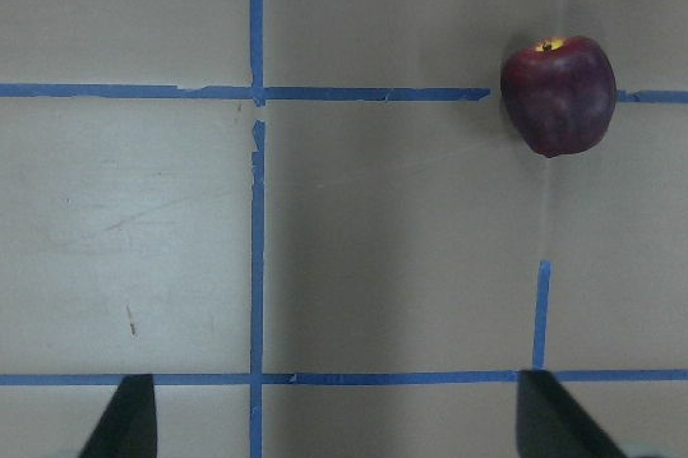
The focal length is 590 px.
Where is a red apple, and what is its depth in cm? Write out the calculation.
Pixel: (559, 93)
Edge pixels: (542, 40), (579, 151)
Size in the image = sqrt((579 - 542)^2 + (151 - 40)^2) = 117 px
Real size ≈ 8.5 cm
Distance from the camera = focal length * real size / size in the image = 590 * 8.5 / 117 = 42.9 cm
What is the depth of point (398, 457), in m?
0.51
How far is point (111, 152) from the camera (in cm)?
46.8
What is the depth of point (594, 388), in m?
0.51
